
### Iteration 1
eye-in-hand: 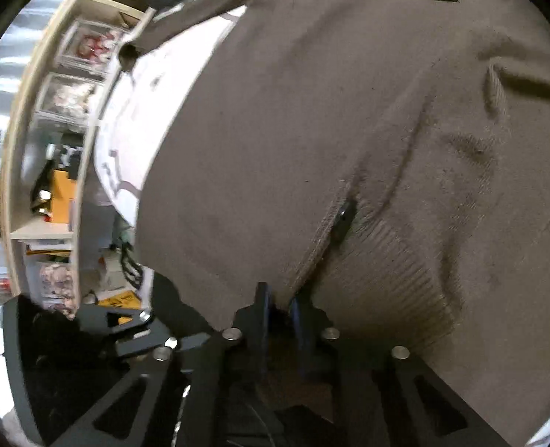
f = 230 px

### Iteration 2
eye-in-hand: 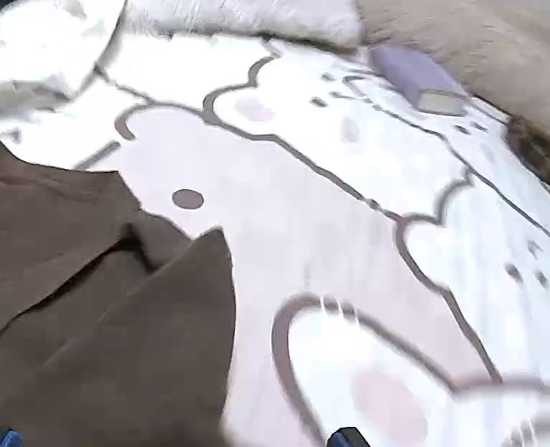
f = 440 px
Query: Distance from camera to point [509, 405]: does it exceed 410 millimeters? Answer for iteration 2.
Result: no
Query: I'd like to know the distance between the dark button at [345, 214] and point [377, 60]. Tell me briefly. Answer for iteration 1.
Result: Just about 119 millimeters.
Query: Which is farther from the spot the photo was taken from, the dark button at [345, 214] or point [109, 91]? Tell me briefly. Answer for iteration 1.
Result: Point [109, 91].
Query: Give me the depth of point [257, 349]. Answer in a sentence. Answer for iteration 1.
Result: That's 79 millimeters.
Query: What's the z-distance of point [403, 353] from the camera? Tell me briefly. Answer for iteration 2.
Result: Looks like 287 millimeters.
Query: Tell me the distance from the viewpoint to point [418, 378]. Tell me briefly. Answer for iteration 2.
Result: 275 millimeters.
